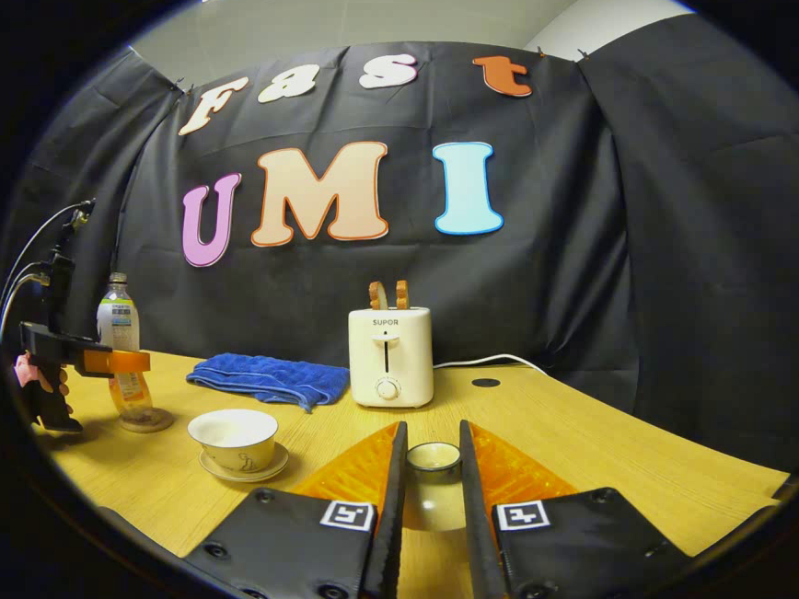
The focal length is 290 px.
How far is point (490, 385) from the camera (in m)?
0.560
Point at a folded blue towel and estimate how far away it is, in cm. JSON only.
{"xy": [267, 377], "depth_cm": 46.2}
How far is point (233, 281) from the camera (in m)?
0.727
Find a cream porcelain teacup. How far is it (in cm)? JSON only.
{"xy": [235, 437], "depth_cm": 20.7}
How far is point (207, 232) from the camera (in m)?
0.722
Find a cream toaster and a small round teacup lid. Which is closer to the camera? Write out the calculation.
Cream toaster: pixel (391, 356), depth ≈ 42.6 cm
Small round teacup lid: pixel (434, 474), depth ≈ 10.3 cm
Compare the depths: 10.3 < 42.6
Closer: small round teacup lid
